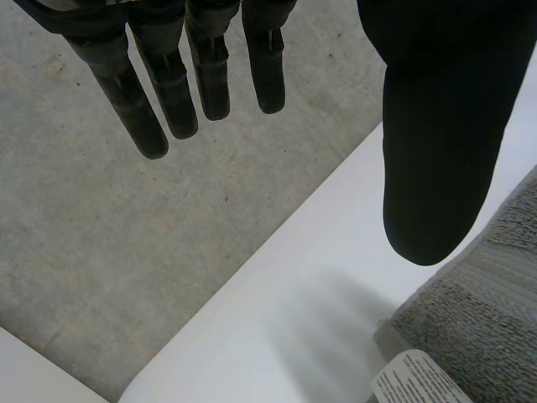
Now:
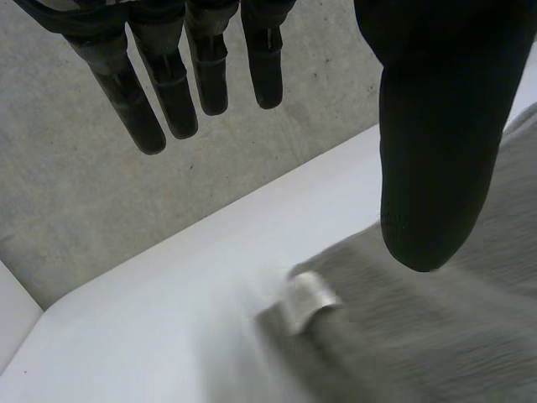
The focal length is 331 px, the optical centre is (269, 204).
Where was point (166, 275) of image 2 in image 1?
[241, 335]
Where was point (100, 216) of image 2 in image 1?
[144, 282]
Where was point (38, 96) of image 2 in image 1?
[43, 173]
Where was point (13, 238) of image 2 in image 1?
[60, 335]
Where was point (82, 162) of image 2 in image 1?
[109, 230]
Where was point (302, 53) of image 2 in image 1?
[309, 36]
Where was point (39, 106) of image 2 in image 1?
[47, 183]
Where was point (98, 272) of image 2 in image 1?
[160, 345]
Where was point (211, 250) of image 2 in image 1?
[284, 290]
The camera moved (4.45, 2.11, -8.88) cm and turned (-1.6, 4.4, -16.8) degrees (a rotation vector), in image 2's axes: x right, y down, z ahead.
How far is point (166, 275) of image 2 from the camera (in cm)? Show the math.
In image 1: (241, 335)
Lens distortion: small
Without the rotation = (241, 335) rotated by (1.6, -4.4, 16.8) degrees = (180, 309)
Parallax in y = 309 - 275 = 34 px
Pixels from centre = 309 - 204 = 105 px
Depth = (focal length * move down - pixels from centre * move ahead) / parallax = (331 * 2.11 - 105 * (-8.88)) / 34 = (698.41 - (-932.4)) / 34 = 1630.81 / 34 = 48.0 cm
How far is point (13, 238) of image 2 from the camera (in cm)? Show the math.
In image 1: (60, 335)
Lens distortion: small
Without the rotation = (60, 335) rotated by (1.6, -4.4, 16.8) degrees = (-5, 259)
Parallax in y = 259 - 238 = 21 px
Pixels from centre = 259 - 204 = 55 px
Depth = (focal length * move down - pixels from centre * move ahead) / parallax = (331 * 2.11 - 55 * (-8.88)) / 21 = (698.41 - (-488.4)) / 21 = 1186.81 / 21 = 56.5 cm
